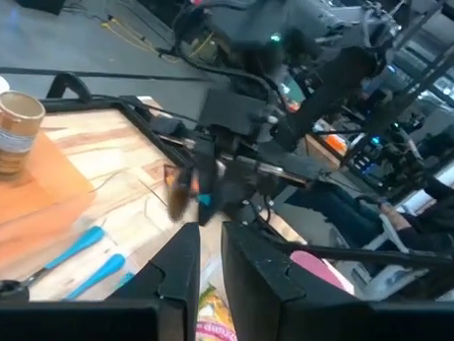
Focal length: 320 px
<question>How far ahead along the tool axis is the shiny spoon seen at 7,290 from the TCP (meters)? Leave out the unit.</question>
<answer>0.169</answer>
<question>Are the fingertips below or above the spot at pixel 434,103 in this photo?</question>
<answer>below</answer>
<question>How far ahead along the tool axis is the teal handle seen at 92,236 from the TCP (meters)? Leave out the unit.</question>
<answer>0.311</answer>
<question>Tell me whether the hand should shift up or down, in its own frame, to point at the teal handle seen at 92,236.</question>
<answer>down</answer>
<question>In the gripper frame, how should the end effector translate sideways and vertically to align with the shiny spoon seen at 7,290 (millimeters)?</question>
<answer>193 to the left, 161 down</answer>
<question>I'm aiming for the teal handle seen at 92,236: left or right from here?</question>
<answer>left</answer>
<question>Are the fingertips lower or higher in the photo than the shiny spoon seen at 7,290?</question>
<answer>higher</answer>
